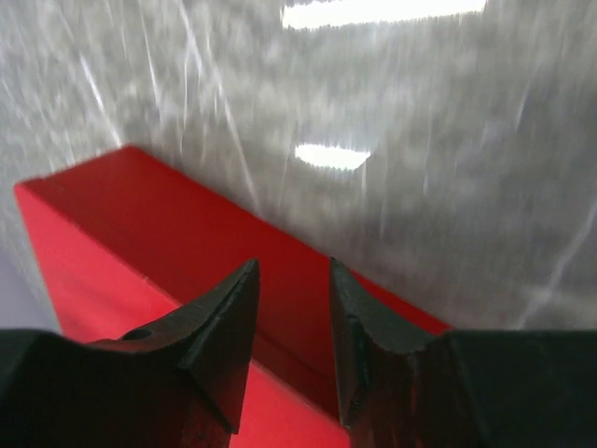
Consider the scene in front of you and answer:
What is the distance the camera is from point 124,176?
20.0 cm

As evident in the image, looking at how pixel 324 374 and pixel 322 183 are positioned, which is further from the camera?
pixel 322 183

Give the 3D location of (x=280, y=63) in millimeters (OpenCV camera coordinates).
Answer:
(-10, -62, 142)

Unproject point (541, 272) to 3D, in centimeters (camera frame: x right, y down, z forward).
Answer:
(8.2, 1.7, 12.6)

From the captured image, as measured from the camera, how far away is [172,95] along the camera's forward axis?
0.185 metres

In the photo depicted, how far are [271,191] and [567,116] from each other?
0.120m

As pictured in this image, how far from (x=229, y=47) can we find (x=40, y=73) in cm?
17.9

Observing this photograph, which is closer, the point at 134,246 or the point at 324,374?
the point at 324,374

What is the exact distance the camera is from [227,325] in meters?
0.095

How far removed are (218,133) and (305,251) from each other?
0.072m

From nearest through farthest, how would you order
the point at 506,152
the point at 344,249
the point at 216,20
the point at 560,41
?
the point at 560,41
the point at 506,152
the point at 216,20
the point at 344,249

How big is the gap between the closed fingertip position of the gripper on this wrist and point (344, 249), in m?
0.033

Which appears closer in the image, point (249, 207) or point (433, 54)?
point (433, 54)

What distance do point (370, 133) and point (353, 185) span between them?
24 mm

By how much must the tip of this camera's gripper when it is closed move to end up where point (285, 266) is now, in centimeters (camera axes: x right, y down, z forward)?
(-0.4, 0.2, 2.3)

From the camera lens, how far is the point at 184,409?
0.067 m

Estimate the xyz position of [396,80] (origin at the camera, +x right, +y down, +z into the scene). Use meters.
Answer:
(0.030, -0.047, 0.121)

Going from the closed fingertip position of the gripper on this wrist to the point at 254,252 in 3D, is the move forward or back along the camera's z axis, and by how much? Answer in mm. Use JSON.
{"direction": "forward", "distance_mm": 26}

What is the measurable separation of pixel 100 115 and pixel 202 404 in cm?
21.7

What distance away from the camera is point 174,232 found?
175 millimetres

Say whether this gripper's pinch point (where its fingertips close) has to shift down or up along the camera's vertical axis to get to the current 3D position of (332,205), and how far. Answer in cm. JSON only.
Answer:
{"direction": "up", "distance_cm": 2.6}

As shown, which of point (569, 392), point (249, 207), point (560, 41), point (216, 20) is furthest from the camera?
point (249, 207)

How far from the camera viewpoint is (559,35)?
0.305ft

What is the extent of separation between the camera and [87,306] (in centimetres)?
20.7

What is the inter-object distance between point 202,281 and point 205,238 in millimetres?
27

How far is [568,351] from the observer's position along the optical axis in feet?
0.106

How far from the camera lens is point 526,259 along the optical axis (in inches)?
5.00
